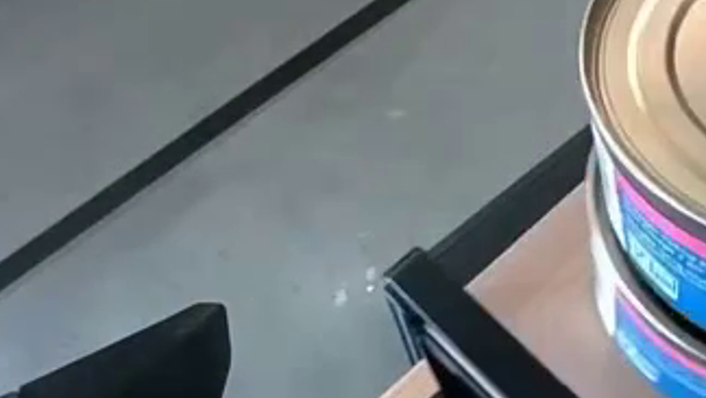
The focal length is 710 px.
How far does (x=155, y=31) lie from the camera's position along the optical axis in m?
1.880

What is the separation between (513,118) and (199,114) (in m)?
0.722

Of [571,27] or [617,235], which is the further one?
[571,27]

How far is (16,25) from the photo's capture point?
205.1cm

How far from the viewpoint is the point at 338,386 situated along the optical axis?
3.978 ft

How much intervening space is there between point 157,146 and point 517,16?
2.840ft

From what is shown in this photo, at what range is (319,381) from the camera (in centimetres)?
122.8

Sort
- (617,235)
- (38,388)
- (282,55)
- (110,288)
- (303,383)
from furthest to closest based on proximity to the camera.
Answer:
(282,55)
(110,288)
(303,383)
(617,235)
(38,388)

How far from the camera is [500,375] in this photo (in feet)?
0.482

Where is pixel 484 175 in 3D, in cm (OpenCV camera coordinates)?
(26.1, -4.7, 136.7)

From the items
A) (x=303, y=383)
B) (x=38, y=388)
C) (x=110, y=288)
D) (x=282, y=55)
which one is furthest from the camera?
(x=282, y=55)

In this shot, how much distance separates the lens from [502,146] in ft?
4.569

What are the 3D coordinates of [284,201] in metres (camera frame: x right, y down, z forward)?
(-0.135, 0.005, 1.464)

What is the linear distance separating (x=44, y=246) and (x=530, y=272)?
155.9 centimetres

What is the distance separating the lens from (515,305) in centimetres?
18.6

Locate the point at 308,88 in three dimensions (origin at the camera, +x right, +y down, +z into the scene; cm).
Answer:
(-9.6, -25.0, 162.2)

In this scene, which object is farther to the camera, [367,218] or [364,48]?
[364,48]

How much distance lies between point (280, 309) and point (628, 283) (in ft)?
4.008

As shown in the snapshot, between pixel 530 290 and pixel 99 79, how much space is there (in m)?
1.807

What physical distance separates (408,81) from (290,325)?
596 millimetres

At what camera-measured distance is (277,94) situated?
1.635m

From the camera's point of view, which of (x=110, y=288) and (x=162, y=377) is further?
(x=110, y=288)

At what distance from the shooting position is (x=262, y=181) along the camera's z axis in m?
1.509
